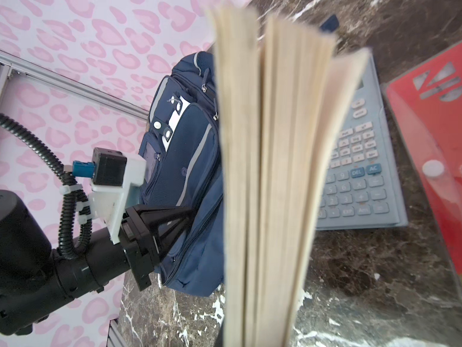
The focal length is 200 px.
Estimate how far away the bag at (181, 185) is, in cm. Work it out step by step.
Physical size ≈ 44.7 cm
Opposite edges: (177, 63), (185, 292)
Size in the image = √((185 − 177)² + (292 − 63)²) = 229 px
Depth = focal length × physical size / size in the image = 200 × 44.7 / 229 = 39.0 cm
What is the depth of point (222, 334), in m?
0.064
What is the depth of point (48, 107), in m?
0.652
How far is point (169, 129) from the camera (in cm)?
41.9
